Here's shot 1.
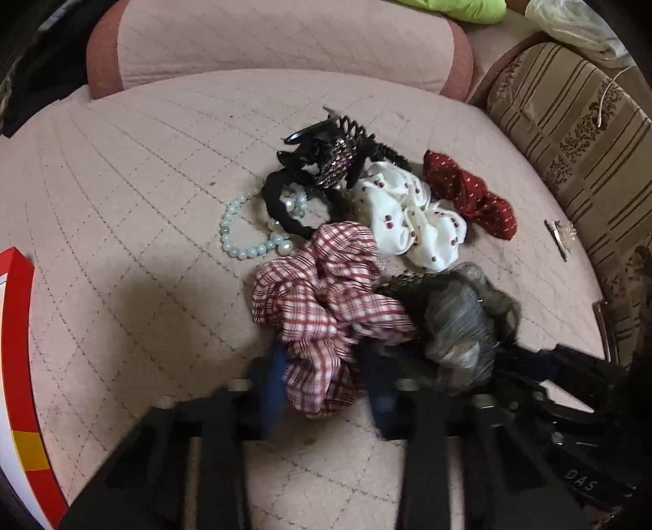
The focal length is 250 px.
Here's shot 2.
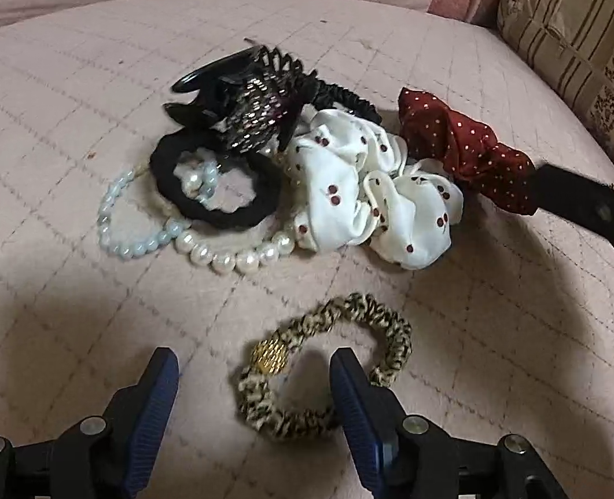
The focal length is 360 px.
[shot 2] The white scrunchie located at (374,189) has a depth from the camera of 15 centimetres.
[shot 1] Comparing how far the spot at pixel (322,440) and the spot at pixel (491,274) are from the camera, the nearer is the spot at pixel (322,440).
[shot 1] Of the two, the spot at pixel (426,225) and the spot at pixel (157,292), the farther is the spot at pixel (426,225).
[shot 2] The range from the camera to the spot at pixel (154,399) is 9 centimetres.
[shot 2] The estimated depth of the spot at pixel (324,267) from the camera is 15 centimetres.
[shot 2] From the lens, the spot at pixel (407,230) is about 14 centimetres away.
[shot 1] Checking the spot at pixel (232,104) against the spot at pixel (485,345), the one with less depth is the spot at pixel (485,345).
